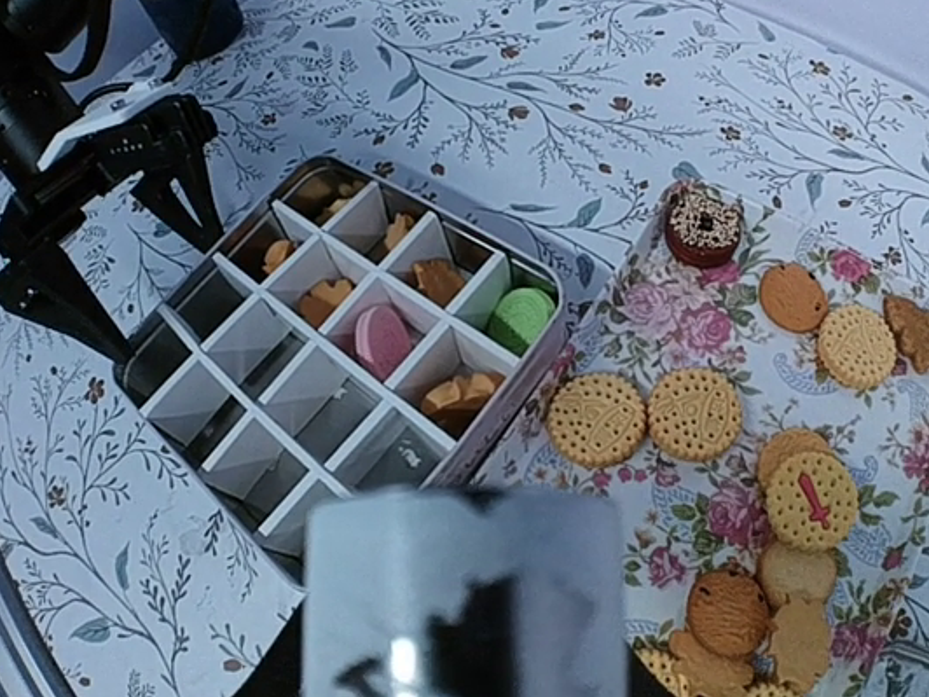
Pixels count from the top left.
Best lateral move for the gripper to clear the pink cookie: right.
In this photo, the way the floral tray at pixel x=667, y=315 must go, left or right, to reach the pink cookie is left.
